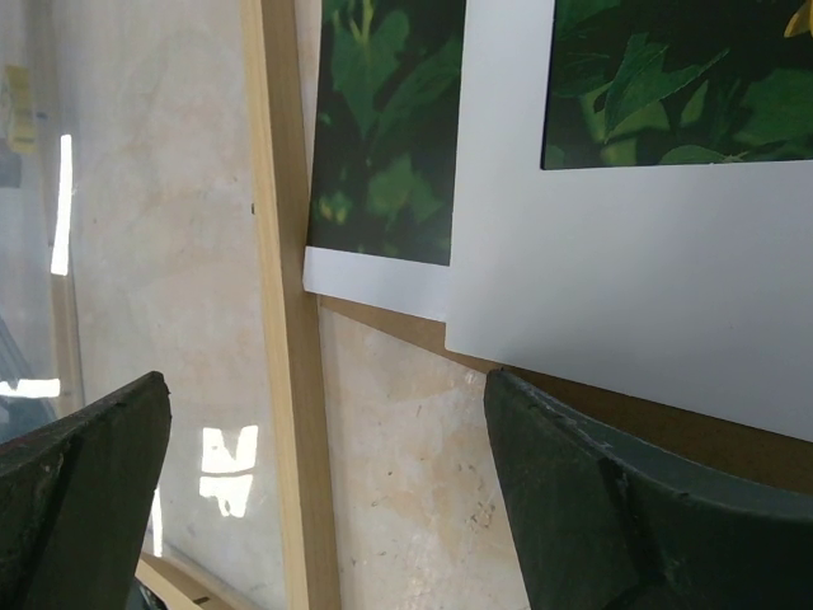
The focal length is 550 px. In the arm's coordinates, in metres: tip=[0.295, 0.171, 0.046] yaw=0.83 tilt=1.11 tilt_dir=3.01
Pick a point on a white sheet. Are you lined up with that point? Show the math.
White sheet: pixel (673, 285)
Where the gripper would land if lowered straight down: (418, 370)
Offset right in the image ≈ 0.073 m
Offset up in the image ≈ 0.026 m
Image right, in the arm's axes = (cos(yaw), sin(yaw)) = (cos(0.83), sin(0.83)) = (0.675, 0.738)
Image up, in the arm's axes = (-sin(yaw), cos(yaw)) = (-0.738, 0.675)
Move = offset right × image right + offset up × image up = 0.073 × (0.675, 0.738) + 0.026 × (-0.738, 0.675) = (0.030, 0.071) m
Target = tip + move = (0.295, 0.171) + (0.030, 0.071) = (0.325, 0.242) m
Distance to move = √(0.030² + 0.071²) = 0.077 m
Lined up (within 0.02 m)? 0.077 ≥ 0.02, so no
